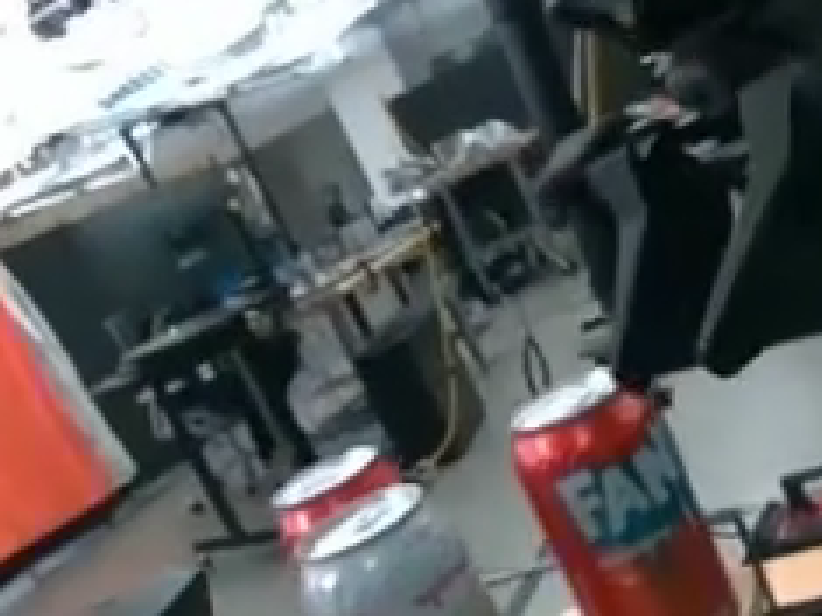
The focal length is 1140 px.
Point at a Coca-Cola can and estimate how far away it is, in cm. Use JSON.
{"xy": [362, 463], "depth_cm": 52.8}
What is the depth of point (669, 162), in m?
0.357
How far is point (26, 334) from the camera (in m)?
5.282
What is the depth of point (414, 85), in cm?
541.7
